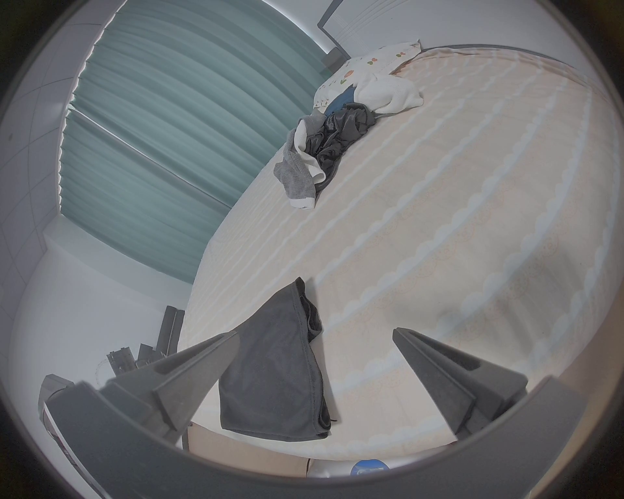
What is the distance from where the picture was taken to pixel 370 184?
0.28 metres

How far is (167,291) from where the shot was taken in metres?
1.98

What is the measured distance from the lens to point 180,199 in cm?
148.8

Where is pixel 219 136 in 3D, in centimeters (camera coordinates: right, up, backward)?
(-82.8, 101.5, -121.1)

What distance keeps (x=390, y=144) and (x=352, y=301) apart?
12.09 inches

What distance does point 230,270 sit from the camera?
608mm

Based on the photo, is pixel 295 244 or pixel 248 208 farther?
pixel 248 208

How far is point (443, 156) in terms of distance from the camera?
0.625 ft

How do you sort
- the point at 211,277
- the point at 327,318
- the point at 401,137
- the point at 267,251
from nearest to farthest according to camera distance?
the point at 327,318 < the point at 401,137 < the point at 267,251 < the point at 211,277

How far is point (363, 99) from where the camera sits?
0.31 meters

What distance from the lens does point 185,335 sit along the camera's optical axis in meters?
0.79

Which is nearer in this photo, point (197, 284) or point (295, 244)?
point (295, 244)

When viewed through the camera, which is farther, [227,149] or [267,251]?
[227,149]

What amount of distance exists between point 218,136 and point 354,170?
152.7 cm

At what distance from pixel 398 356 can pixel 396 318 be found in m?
0.04

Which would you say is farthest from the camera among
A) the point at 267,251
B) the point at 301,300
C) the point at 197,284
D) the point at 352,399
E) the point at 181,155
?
the point at 181,155

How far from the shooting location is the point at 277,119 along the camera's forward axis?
4.051ft

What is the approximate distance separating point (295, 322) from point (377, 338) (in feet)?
0.38

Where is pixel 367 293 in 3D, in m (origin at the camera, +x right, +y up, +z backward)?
(0.068, -0.053, -0.199)

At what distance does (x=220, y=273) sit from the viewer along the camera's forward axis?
2.289ft

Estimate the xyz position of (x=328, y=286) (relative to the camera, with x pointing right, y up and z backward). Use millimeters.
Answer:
(25, -55, -248)

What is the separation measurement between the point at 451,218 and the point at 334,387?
0.24m

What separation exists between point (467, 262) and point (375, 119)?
426 millimetres
